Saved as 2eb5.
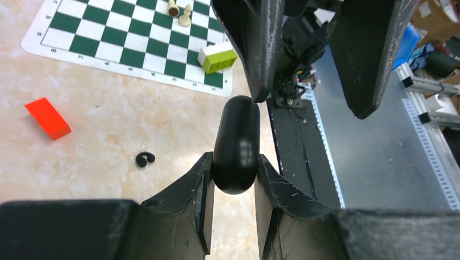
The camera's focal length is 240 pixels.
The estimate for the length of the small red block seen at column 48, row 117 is 2.2 inches.
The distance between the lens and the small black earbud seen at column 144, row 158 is 13.5 inches.
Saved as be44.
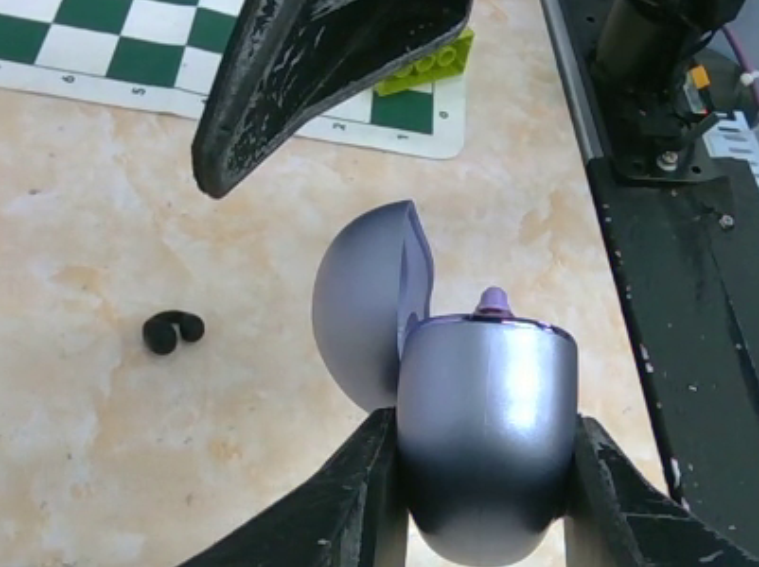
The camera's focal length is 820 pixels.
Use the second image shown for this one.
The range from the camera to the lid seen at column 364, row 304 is 4.9 inches.
